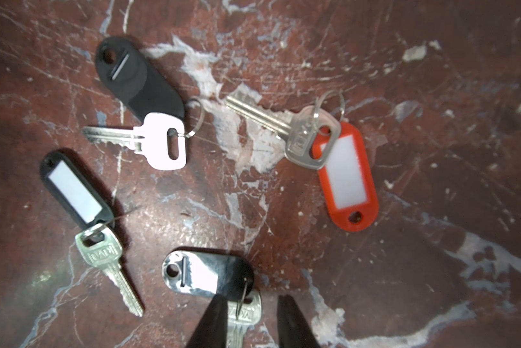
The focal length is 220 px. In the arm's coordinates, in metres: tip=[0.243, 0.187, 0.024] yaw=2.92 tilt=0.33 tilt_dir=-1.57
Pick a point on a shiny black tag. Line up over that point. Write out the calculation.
Shiny black tag: pixel (206, 276)
Spot straight below the gripper: (255, 279)
Error right in the image ≈ -0.026 m
Error up in the image ≈ 0.000 m
Image right, in the arm's axes = (cos(yaw), sin(yaw)) = (cos(2.92), sin(2.92)) = (-0.976, 0.220)
Image up, in the arm's axes = (-sin(yaw), cos(yaw)) = (-0.220, -0.976)
Move = error right × image right + error up × image up = -0.026 × (-0.976, 0.220) + 0.000 × (-0.220, -0.976) = (0.025, -0.006) m
Goal = tip + move = (0.243, 0.187) + (0.025, -0.006) = (0.268, 0.181) m
Length of the move = √(0.025² + (-0.006)²) = 0.026 m
Lined up before the move (within 0.02 m)? 0.026 ≥ 0.02, so no
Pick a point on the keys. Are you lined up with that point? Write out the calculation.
Keys: pixel (163, 142)
Spot straight below the gripper: (255, 279)
Error right in the image ≈ -0.045 m
Error up in the image ≈ 0.065 m
Image right, in the arm's axes = (cos(yaw), sin(yaw)) = (cos(2.92), sin(2.92)) = (-0.976, 0.220)
Image up, in the arm's axes = (-sin(yaw), cos(yaw)) = (-0.220, -0.976)
Move = error right × image right + error up × image up = -0.045 × (-0.976, 0.220) + 0.065 × (-0.220, -0.976) = (0.030, -0.073) m
Goal = tip + move = (0.243, 0.187) + (0.030, -0.073) = (0.273, 0.114) m
Length of the move = √(0.030² + (-0.073)²) = 0.079 m
Lined up (within 0.02 m)? 0.079 ≥ 0.02, so no
